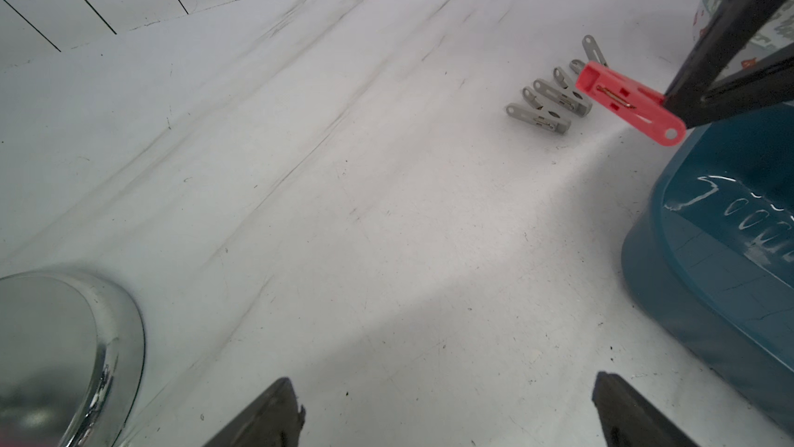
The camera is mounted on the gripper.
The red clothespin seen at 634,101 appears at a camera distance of 4.6 in.
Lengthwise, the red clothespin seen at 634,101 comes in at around 1.7 in.
